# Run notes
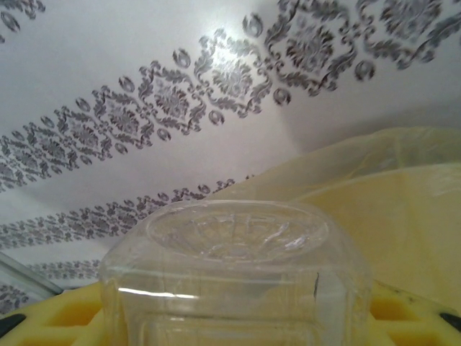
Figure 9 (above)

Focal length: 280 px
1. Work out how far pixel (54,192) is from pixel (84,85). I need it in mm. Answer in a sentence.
The distance is about 213 millimeters.
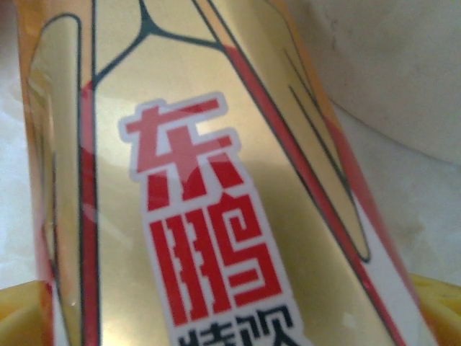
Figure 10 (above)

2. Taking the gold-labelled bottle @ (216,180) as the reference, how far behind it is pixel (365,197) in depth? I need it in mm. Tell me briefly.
Roughly 66 millimeters.
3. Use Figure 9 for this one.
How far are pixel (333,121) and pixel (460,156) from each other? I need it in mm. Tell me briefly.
98 millimeters
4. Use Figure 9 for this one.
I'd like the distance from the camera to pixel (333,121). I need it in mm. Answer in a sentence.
Its depth is about 223 millimeters.
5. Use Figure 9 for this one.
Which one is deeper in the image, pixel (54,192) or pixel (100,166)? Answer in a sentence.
Pixel (54,192) is more distant.
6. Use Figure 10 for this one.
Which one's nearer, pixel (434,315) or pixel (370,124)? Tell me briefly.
Pixel (434,315), it seems.
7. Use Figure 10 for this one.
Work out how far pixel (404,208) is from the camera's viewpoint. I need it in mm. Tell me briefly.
103 millimeters, roughly.
